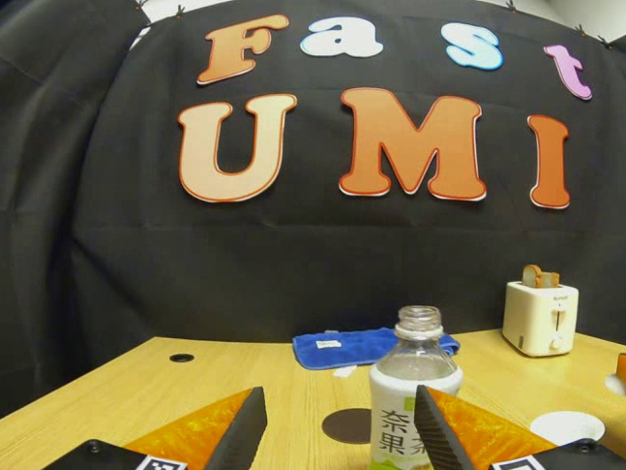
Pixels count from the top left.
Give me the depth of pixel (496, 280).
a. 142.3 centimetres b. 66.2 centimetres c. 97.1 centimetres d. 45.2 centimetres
b. 66.2 centimetres
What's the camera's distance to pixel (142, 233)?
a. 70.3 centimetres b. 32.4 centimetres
a. 70.3 centimetres
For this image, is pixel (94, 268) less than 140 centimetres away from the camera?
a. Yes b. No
a. Yes
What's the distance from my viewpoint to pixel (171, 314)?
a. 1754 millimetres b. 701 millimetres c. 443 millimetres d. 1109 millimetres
b. 701 millimetres
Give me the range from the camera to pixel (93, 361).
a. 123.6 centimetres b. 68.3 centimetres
b. 68.3 centimetres
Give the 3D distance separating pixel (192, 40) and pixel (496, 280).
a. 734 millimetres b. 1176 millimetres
b. 1176 millimetres
